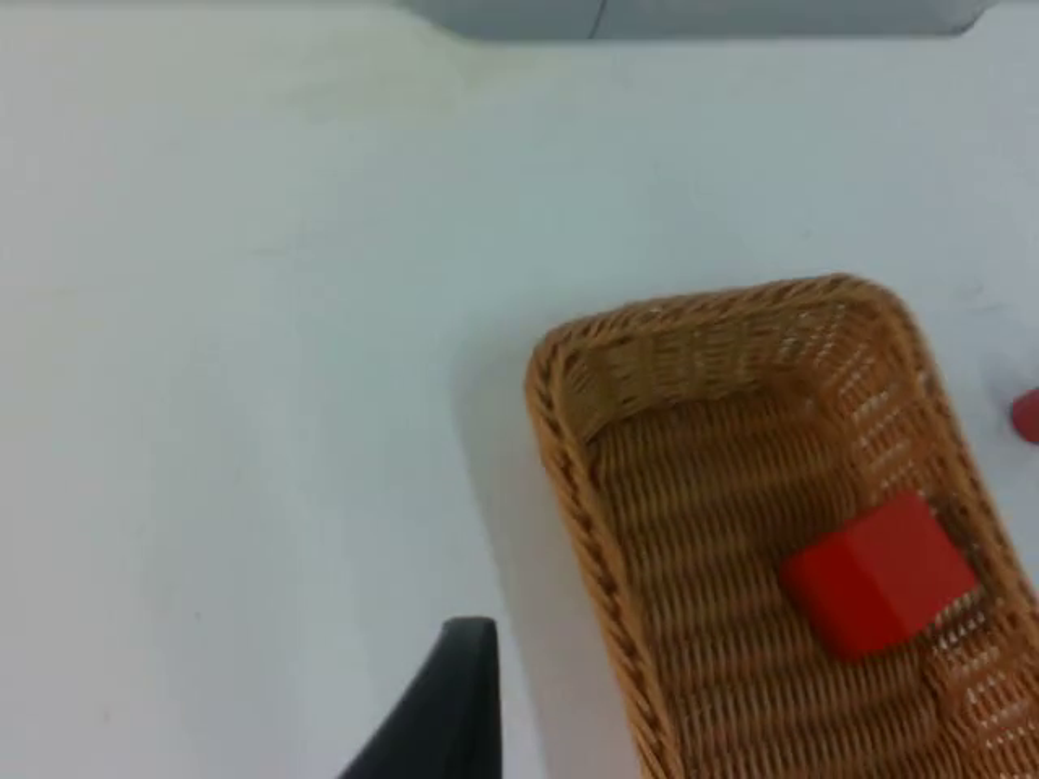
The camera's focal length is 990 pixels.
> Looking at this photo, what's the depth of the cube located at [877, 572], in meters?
The camera is 0.423m from the cube located at [877, 572].
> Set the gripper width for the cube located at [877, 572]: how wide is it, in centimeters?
Probably around 7.0cm.
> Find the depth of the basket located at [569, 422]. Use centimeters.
45.4cm.
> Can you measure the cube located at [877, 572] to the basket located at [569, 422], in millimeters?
146mm
